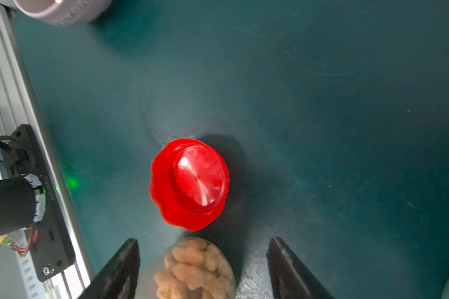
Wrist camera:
For alignment with the red lid at x=190, y=180, what lateral step should the arm take? Answer: left: 1 cm
how much further forward from fingertips to the red lid at x=190, y=180 Answer: 10 cm
